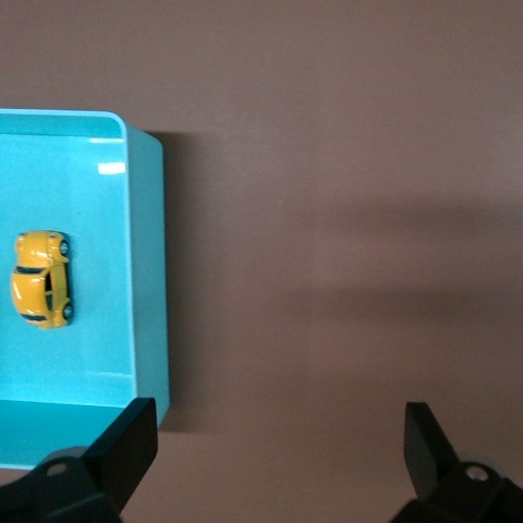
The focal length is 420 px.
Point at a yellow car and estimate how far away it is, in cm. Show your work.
Pixel: (39, 289)
Endpoints: (38, 231), (43, 328)
Size in the image = √((43 - 38)² + (328 - 231)²) = 97 px
Real size ≈ 10.3 cm
Depth = focal length × real size / size in the image = 420 × 10.3 / 97 = 44.6 cm
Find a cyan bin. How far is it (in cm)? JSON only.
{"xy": [73, 173], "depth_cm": 43.5}
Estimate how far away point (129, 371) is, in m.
0.476
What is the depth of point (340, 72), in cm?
40.2
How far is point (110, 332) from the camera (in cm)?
46.8
